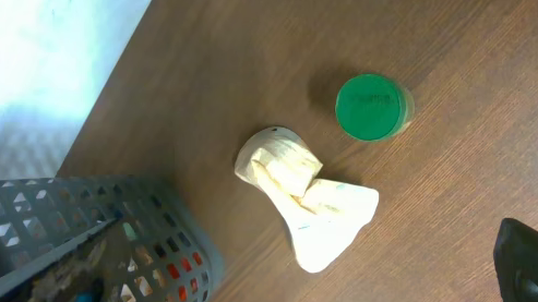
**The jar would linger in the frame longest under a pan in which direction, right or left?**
right

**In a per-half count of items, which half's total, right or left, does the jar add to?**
right

